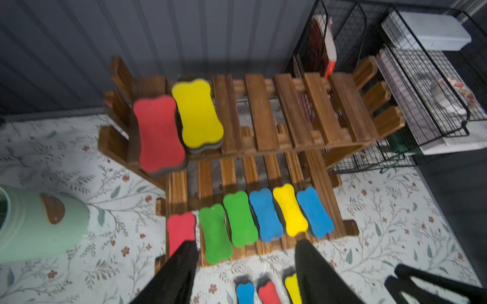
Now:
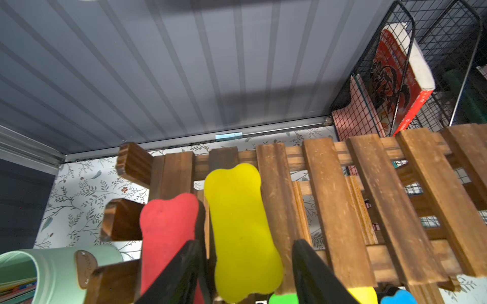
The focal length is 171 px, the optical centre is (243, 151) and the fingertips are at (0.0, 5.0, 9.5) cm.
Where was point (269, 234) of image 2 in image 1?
[216, 116]
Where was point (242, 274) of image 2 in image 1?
[200, 131]
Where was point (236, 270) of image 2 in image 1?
[195, 131]
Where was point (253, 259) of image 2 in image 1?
[206, 126]
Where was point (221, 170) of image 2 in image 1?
[183, 83]
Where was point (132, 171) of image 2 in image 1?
[121, 77]
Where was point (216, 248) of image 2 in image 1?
[182, 122]
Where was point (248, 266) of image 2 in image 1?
[203, 127]
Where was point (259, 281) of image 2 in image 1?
[210, 134]
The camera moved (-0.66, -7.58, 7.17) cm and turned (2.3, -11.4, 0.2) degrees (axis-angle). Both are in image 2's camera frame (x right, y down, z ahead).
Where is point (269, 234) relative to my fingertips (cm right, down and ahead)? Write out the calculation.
Match in image 1: (216, 116)
Lens distortion: small
With the camera's turn undone = (216, 116) rotated by (-2.3, 11.4, -0.2) degrees = (250, 124)
Shift in y = 124 - 234 = -110 px
Pixels from centre = 124 - 151 = -27 px
Depth = (focal length * move down - pixels from centre * move ahead) / shift = (171 * (-7.58) - (-27) * 7.17) / (-110) = (-1296.18 - (-193.59)) / (-110) = -1102.59 / (-110) = 10.0 cm
Right of the camera ~ 1.5 cm
Down from the camera ~ 4.6 cm
Offset = (right, down, depth) - fingertips = (1.5, 4.6, 10.0) - (0.0, 5.0, 9.5) = (1.5, -0.4, 0.5) cm
Between the fingers? maybe
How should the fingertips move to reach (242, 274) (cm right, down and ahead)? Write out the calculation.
Match in image 1: (200, 131)
Lens distortion: small
With the camera's turn undone = (200, 131) rotated by (-2.3, 11.4, -0.2) degrees = (235, 139)
Shift in y = 139 - 274 = -135 px
Pixels from centre = 139 - 151 = -12 px
Depth = (focal length * move down - pixels from centre * move ahead) / shift = (171 * (-7.58) - (-12) * 7.17) / (-135) = (-1296.18 - (-86.04)) / (-135) = -1210.14 / (-135) = 9.0 cm
Right of the camera ~ 0.0 cm
Down from the camera ~ 6.0 cm
Offset = (right, down, depth) - fingertips = (0.0, 6.0, 9.0) - (0.0, 5.0, 9.5) = (0.0, 1.0, -0.5) cm
Between the fingers? yes
